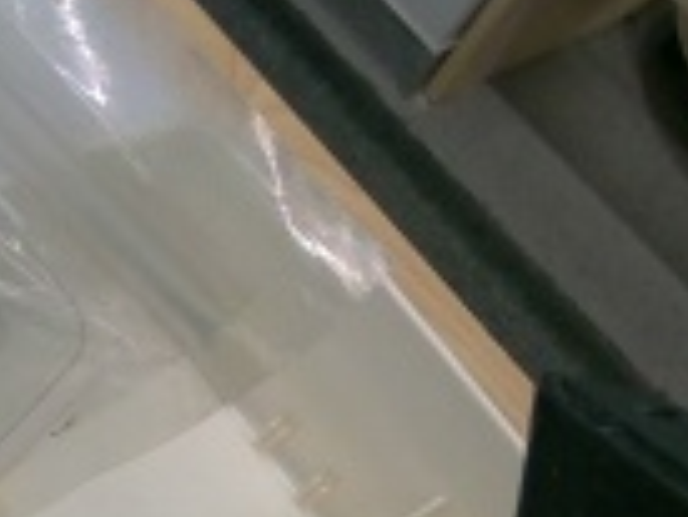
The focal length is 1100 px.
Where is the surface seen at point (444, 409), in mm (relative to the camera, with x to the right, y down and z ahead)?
(30, 47, 355)

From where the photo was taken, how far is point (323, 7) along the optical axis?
1.695m

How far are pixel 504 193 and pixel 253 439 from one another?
1.255 meters

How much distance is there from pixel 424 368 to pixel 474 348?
0.170m

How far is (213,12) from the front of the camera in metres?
1.586

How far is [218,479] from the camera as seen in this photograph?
38.9 centimetres

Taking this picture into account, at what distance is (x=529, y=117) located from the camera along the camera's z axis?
1762 millimetres

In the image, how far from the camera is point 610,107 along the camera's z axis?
1.864 metres

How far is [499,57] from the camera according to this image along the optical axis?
1733 millimetres

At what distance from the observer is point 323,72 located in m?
1.610

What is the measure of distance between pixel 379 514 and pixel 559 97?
4.959 feet

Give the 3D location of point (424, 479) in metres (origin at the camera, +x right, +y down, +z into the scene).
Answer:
(0.025, 0.071, 0.365)

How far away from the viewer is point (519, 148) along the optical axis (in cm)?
170.4

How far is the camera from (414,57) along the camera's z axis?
5.435 feet

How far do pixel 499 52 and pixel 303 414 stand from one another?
4.552 ft

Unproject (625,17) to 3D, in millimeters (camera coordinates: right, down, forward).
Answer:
(446, -396, 2052)
